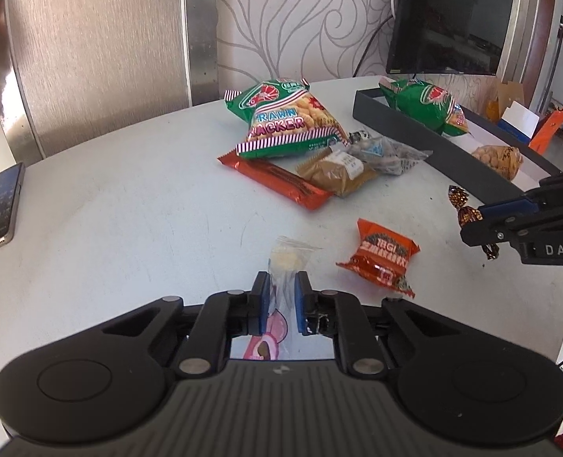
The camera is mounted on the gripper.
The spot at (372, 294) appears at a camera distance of 198 millimeters.
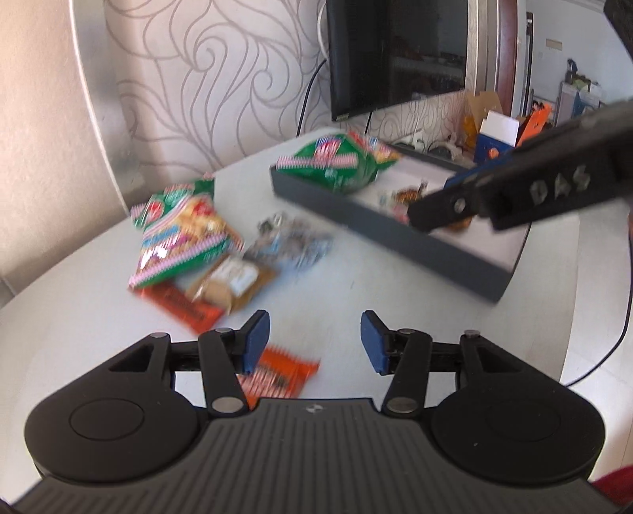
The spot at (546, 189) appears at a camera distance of 71 millimeters.
